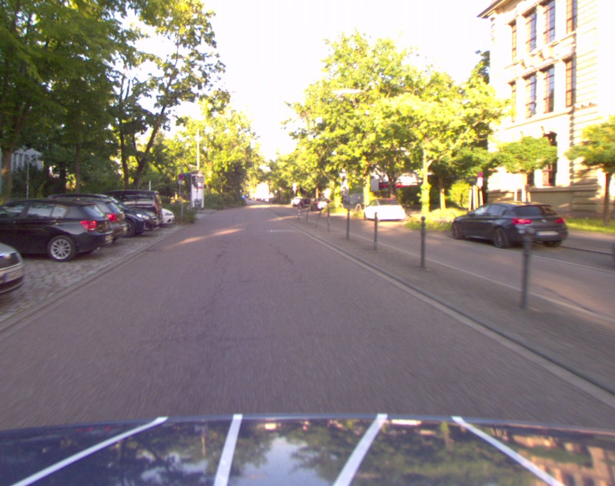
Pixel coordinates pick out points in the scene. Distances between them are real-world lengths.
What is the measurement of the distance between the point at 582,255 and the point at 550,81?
73.2ft

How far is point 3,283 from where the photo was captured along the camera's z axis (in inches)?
202

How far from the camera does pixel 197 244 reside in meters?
14.4

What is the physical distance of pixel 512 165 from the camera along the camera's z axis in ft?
82.9

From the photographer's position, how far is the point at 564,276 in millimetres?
10172

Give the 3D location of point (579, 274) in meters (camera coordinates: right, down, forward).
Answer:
(5.67, 0.59, 10.47)

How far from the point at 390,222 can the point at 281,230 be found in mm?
9790

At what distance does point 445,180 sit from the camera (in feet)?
117

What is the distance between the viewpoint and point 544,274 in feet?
33.5

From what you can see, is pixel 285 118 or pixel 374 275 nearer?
pixel 374 275

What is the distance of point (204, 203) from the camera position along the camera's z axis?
149 feet

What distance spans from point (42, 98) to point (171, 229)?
8582 mm

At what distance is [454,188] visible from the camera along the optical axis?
1759 inches

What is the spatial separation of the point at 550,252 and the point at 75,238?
1313 cm

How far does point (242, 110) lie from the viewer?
55793 mm

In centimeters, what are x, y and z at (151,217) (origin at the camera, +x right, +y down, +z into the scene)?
(-589, -95, 1498)

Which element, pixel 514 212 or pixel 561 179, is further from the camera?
pixel 561 179

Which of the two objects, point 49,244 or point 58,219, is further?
point 58,219

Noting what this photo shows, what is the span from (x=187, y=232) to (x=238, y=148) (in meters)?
36.8

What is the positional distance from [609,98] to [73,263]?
1147 inches

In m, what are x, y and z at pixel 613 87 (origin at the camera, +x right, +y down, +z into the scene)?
(16.64, -8.87, 26.40)

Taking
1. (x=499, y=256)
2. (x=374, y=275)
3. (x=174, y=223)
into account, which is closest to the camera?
(x=374, y=275)

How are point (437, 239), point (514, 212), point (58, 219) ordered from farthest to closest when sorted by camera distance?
point (437, 239), point (514, 212), point (58, 219)
